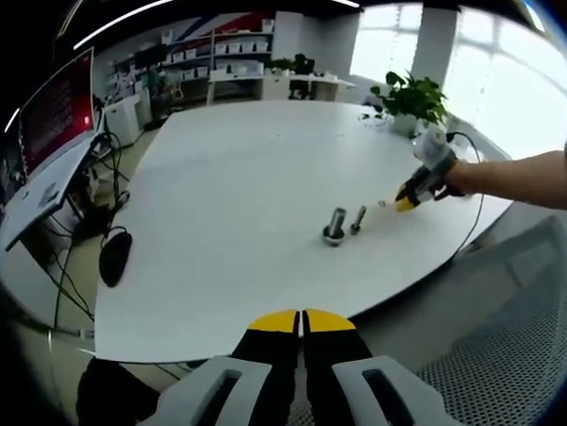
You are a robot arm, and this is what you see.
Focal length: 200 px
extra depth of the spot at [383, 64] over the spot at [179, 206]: 88.0 in
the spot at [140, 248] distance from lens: 11.8 in
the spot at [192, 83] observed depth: 149.2 in
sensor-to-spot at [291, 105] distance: 40.2 in
